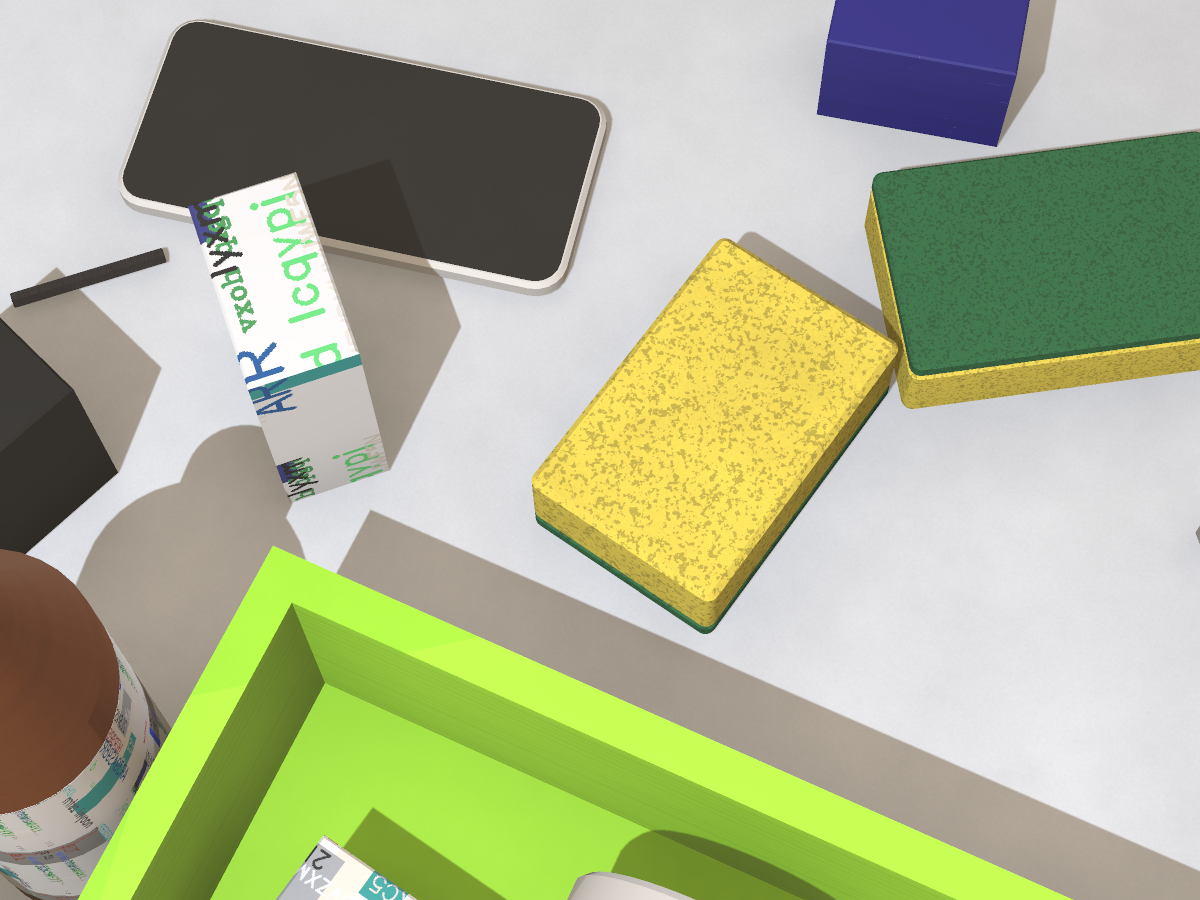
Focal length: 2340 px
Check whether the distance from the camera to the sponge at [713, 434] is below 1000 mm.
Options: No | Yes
Yes

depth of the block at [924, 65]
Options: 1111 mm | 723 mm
723 mm

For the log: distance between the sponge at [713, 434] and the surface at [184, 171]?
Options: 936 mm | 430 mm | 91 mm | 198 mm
198 mm

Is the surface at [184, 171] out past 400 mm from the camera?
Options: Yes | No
Yes

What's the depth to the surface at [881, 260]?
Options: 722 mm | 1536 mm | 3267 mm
722 mm

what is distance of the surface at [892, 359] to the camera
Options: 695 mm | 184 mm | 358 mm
695 mm

